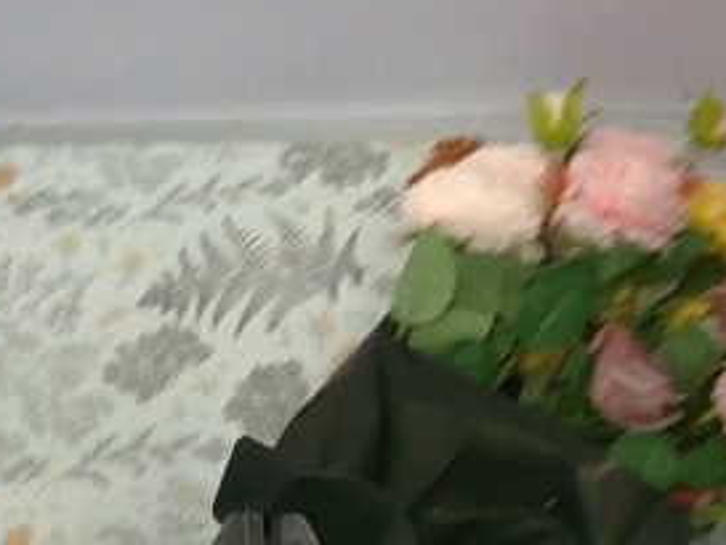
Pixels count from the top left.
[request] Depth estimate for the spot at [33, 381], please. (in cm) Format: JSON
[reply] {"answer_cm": 68.6}
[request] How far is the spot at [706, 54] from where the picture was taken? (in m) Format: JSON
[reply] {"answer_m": 0.661}
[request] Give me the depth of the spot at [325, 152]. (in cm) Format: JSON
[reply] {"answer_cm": 74.6}
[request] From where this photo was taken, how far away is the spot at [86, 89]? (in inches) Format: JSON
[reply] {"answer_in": 31.2}
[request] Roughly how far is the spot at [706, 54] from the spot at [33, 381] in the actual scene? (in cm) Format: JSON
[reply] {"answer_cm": 47.2}
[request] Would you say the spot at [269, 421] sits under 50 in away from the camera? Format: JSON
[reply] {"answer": true}
